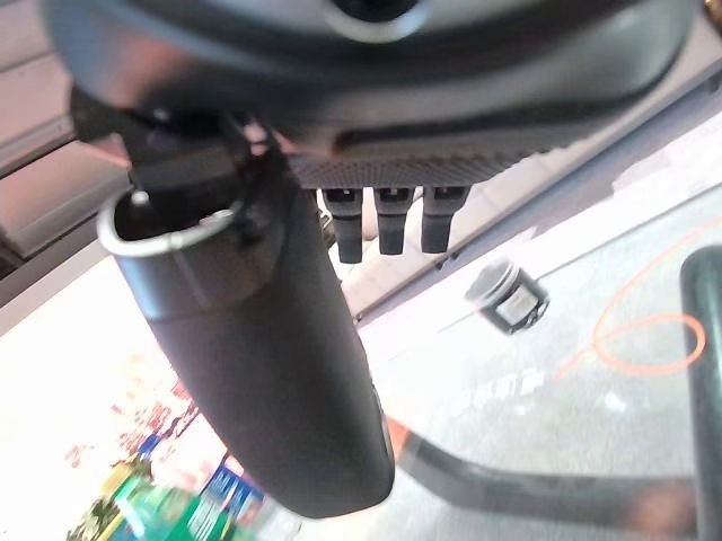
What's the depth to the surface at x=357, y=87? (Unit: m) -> 0.045 metres
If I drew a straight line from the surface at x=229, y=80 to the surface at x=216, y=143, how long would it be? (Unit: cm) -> 0.9 centimetres
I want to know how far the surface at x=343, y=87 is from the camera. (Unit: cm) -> 4.4 centimetres
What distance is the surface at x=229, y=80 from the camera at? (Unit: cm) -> 4.3 centimetres
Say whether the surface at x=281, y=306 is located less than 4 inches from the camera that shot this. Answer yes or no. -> Yes
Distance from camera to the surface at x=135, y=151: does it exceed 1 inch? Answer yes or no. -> Yes
